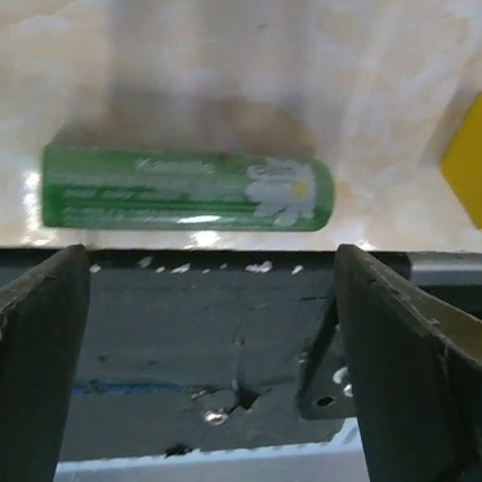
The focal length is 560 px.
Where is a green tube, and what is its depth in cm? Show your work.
Position in the image: (111, 188)
Edges: (42, 185), (333, 201)
Size in pixels = √((333 - 42)² + (201 - 185)²) = 291 px
Real size ≈ 6.9 cm
Distance from the camera = focal length × real size / size in pixels = 560 × 6.9 / 291 = 13.3 cm
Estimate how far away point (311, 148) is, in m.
0.143
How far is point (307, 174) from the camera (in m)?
0.136
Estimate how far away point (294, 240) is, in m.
0.165
